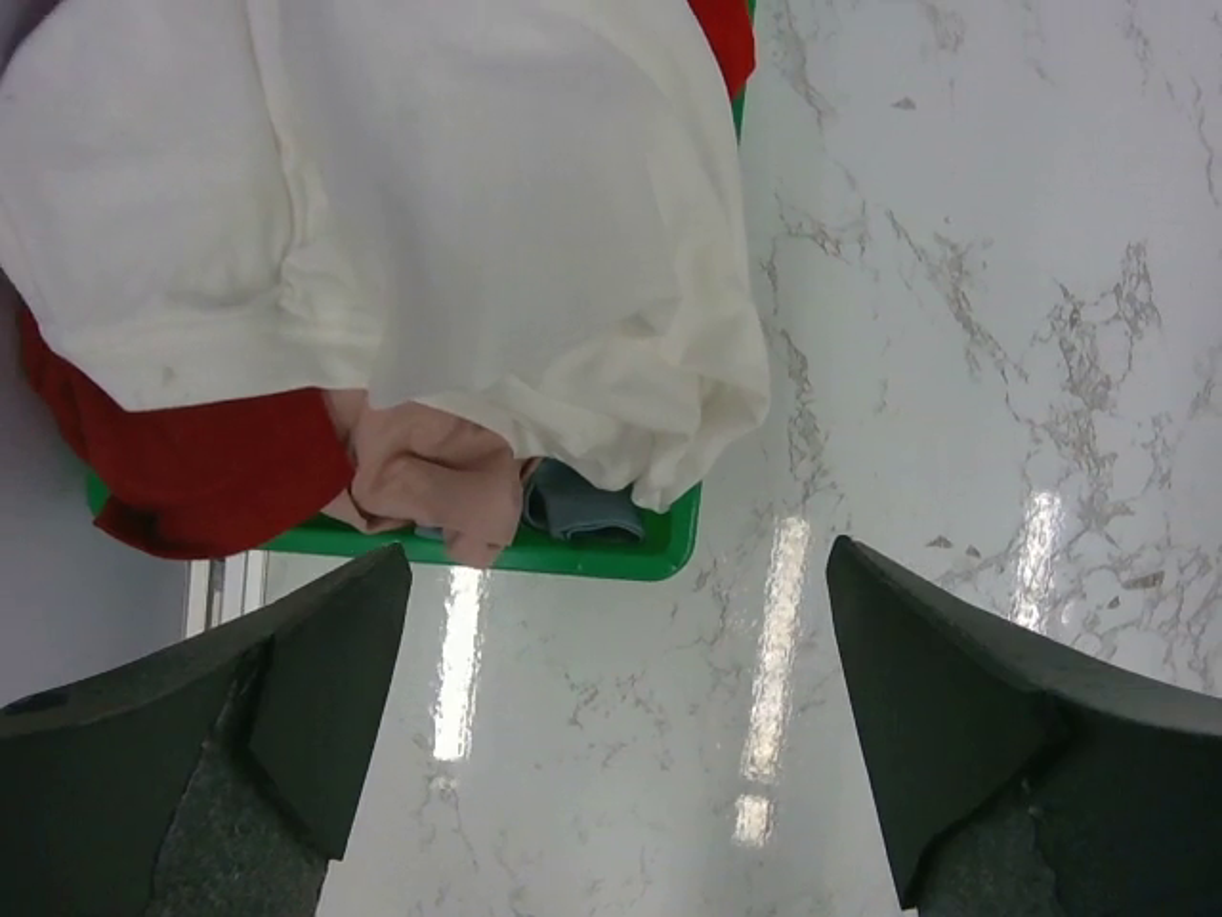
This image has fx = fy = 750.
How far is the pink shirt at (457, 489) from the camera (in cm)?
28.9
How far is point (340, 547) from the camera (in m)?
0.312
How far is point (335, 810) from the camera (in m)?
0.112
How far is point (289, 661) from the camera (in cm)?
9.6
